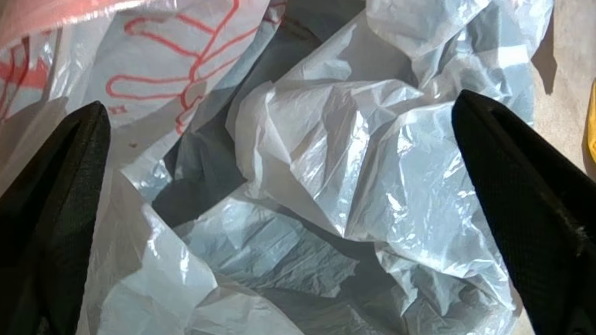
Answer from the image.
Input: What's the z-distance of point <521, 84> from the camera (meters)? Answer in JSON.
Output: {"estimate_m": 0.252}
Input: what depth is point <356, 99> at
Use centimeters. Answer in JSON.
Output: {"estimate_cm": 25.2}
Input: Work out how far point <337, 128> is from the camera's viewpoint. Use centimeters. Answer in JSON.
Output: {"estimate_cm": 25.4}
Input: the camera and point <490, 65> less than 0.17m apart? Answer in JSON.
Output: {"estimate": false}
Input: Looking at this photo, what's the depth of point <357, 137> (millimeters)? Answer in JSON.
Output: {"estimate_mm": 250}
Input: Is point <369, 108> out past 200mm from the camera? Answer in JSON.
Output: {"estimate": true}
